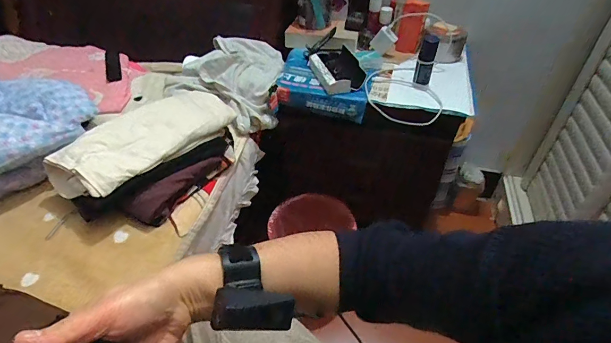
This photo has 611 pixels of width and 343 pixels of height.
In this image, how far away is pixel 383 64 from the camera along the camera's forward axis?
958 mm

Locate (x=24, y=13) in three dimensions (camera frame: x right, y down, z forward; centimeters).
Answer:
(-90.0, -50.6, 116.3)

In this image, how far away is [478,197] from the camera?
1.357 m

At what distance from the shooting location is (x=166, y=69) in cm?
100.2

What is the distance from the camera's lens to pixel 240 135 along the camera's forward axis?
855mm

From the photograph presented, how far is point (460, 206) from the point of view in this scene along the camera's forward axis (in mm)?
1349

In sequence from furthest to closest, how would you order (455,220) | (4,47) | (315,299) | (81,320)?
(455,220) → (4,47) → (315,299) → (81,320)

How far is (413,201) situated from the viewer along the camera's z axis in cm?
113.8

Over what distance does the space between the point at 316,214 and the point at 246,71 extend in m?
0.433

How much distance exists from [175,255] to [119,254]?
0.089 metres

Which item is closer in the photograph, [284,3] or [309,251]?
[309,251]

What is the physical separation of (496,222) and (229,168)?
105.1 cm

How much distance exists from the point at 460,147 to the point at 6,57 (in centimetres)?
136.5

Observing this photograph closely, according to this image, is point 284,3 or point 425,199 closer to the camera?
point 284,3

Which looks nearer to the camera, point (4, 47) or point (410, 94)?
point (410, 94)

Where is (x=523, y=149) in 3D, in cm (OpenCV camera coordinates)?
(77.9, -7.9, 129.8)

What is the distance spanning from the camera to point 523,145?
1.295 metres

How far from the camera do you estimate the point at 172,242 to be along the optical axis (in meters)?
0.651

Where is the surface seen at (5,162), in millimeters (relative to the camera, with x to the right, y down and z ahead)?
(-512, -16, 620)

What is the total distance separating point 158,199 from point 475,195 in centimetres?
114.0

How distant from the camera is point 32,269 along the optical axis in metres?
0.570

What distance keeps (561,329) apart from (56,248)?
684 mm

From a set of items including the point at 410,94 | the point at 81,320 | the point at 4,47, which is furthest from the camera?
the point at 4,47
